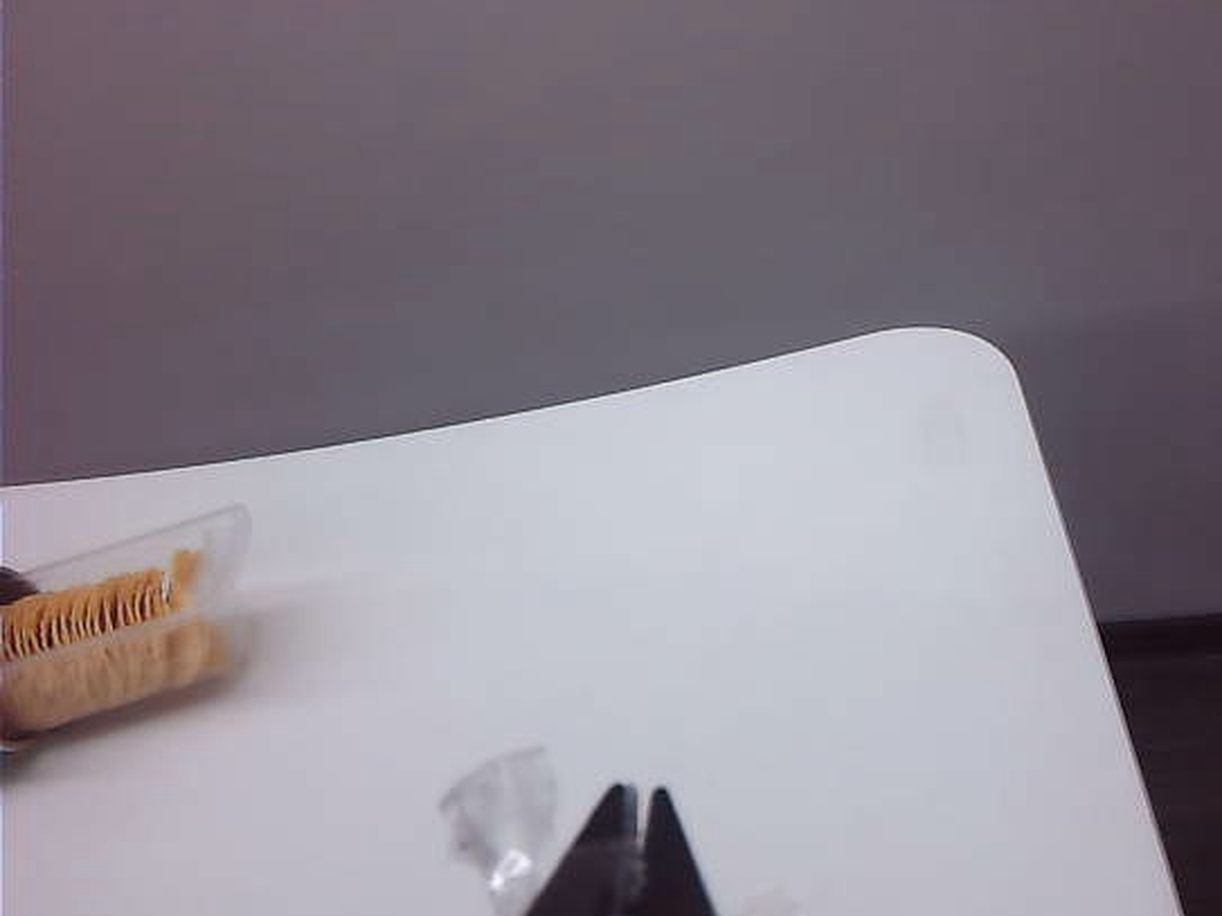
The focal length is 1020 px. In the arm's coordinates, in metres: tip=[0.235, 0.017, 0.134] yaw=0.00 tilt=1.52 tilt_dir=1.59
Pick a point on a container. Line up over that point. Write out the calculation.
Container: pixel (124, 624)
Going straight down, the gripper lands: below the image
Offset right in the image ≈ -0.246 m
Offset up in the image ≈ 0.193 m
Image right, in the arm's axes = (cos(yaw), sin(yaw)) = (cos(0.00), sin(0.00)) = (1.000, 0.000)
Image up, in the arm's axes = (-sin(yaw), cos(yaw)) = (0.000, 1.000)
Move = offset right · image right + offset up · image up = -0.246 · (1.000, 0.000) + 0.193 · (0.000, 1.000) = (-0.246, 0.193) m
Goal = tip + move = (0.235, 0.017) + (-0.246, 0.193) = (-0.011, 0.210) m
Distance to move = √((-0.246)² + 0.193²) = 0.313 m
Lined up before moving (within 0.02 m)? 0.313 ≥ 0.02, so no
